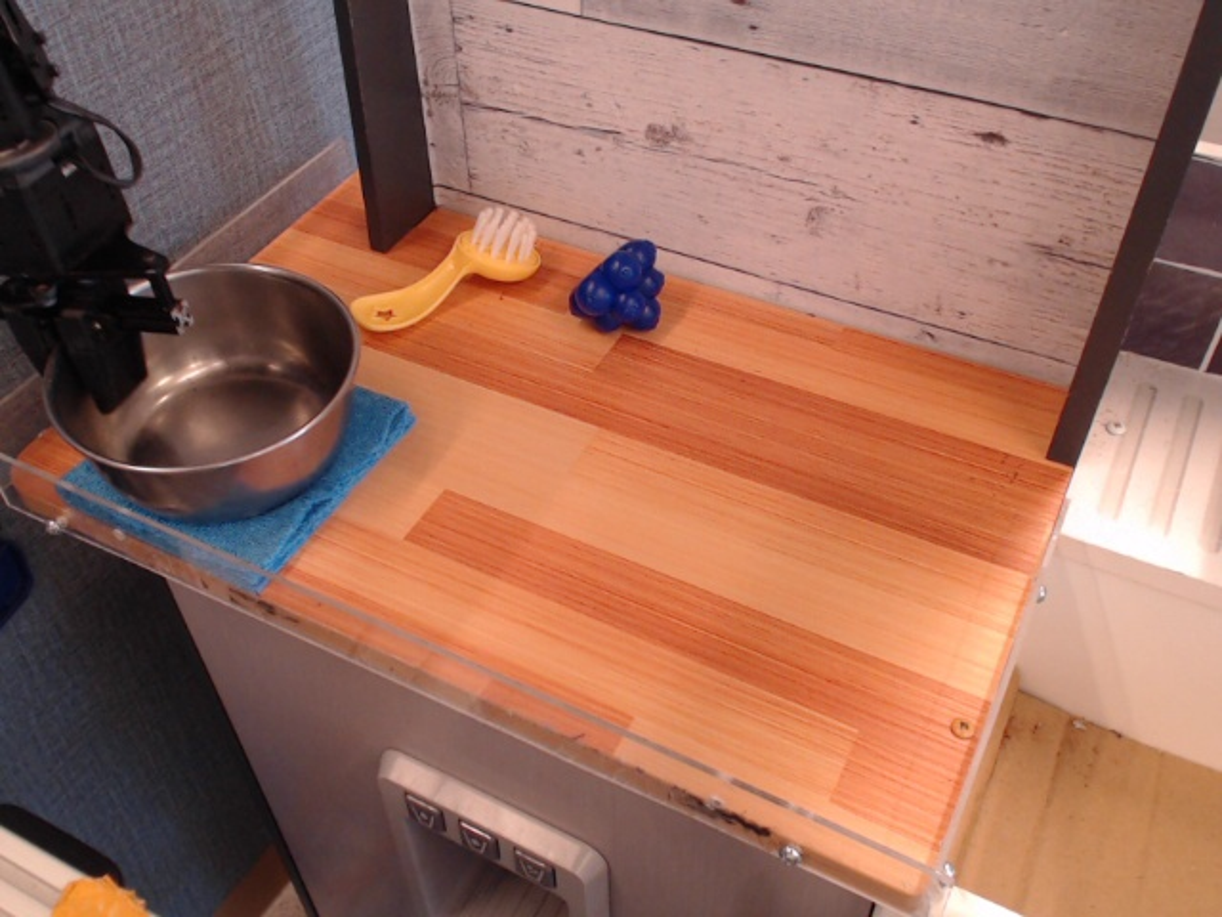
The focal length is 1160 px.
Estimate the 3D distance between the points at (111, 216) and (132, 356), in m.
0.057
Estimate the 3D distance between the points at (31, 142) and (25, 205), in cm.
2.2
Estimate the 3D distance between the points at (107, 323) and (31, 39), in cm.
10.3
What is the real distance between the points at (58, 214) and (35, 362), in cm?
6.7
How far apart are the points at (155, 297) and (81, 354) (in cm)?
4.3
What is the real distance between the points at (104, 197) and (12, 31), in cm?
7.3
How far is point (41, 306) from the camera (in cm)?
44.9
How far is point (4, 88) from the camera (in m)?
0.391
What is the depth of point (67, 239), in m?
0.429
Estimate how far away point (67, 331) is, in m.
0.441
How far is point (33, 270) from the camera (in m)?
0.429
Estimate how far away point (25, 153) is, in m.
0.400
